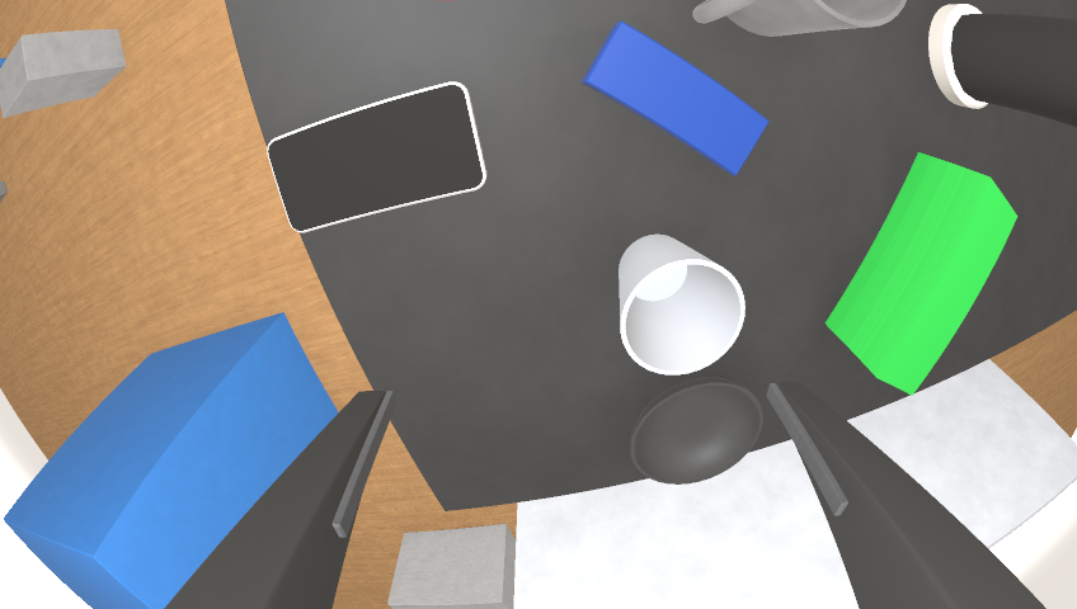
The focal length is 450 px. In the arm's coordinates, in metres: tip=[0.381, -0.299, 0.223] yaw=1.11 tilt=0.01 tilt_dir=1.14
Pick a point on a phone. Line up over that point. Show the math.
Phone: pixel (379, 157)
Where the gripper would land: (555, 190)
Error right in the image ≈ -0.113 m
Error up in the image ≈ 0.029 m
Image right, in the arm's axes = (cos(yaw), sin(yaw)) = (cos(1.11), sin(1.11)) = (0.445, 0.896)
Image up, in the arm's axes = (-sin(yaw), cos(yaw)) = (-0.896, 0.445)
Move = error right * image right + error up * image up = -0.113 * (0.445, 0.896) + 0.029 * (-0.896, 0.445) = (-0.076, -0.088) m
New position = tip + move = (0.381, -0.299) + (-0.076, -0.088) = (0.305, -0.387) m
Length of the move = sqrt((-0.076)^2 + (-0.088)^2) = 0.116 m
Lined up before the move (within 0.02 m)? 0.116 >= 0.02, so no
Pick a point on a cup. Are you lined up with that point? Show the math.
Cup: pixel (676, 306)
Where the gripper would land: (555, 190)
Error right in the image ≈ 0.085 m
Error up in the image ≈ -0.079 m
Image right, in the arm's axes = (cos(yaw), sin(yaw)) = (cos(1.11), sin(1.11)) = (0.445, 0.896)
Image up, in the arm's axes = (-sin(yaw), cos(yaw)) = (-0.896, 0.445)
Move = error right * image right + error up * image up = 0.085 * (0.445, 0.896) + (-0.079) * (-0.896, 0.445) = (0.109, 0.041) m
New position = tip + move = (0.381, -0.299) + (0.109, 0.041) = (0.490, -0.258) m
Length of the move = sqrt(0.109^2 + 0.041^2) = 0.116 m
Lined up (within 0.02 m)? 0.116 >= 0.02, so no
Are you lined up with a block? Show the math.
Block: pixel (675, 97)
Where the gripper would land: (555, 190)
Error right in the image ≈ 0.069 m
Error up in the image ≈ 0.064 m
Image right, in the arm's axes = (cos(yaw), sin(yaw)) = (cos(1.11), sin(1.11)) = (0.445, 0.896)
Image up, in the arm's axes = (-sin(yaw), cos(yaw)) = (-0.896, 0.445)
Move = error right * image right + error up * image up = 0.069 * (0.445, 0.896) + 0.064 * (-0.896, 0.445) = (-0.027, 0.090) m
New position = tip + move = (0.381, -0.299) + (-0.027, 0.090) = (0.354, -0.209) m
Length of the move = sqrt((-0.027)^2 + 0.090^2) = 0.094 m
Lined up (within 0.02 m)? 0.094 >= 0.02, so no
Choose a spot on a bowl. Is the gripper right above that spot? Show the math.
Bowl: pixel (695, 430)
Where the gripper would land: (555, 190)
Error right in the image ≈ 0.126 m
Error up in the image ≈ -0.212 m
Image right, in the arm's axes = (cos(yaw), sin(yaw)) = (cos(1.11), sin(1.11)) = (0.445, 0.896)
Image up, in the arm's axes = (-sin(yaw), cos(yaw)) = (-0.896, 0.445)
Move = error right * image right + error up * image up = 0.126 * (0.445, 0.896) + (-0.212) * (-0.896, 0.445) = (0.246, 0.019) m
New position = tip + move = (0.381, -0.299) + (0.246, 0.019) = (0.627, -0.280) m
Length of the move = sqrt(0.246^2 + 0.019^2) = 0.247 m
Lined up (within 0.02 m)? 0.247 >= 0.02, so no
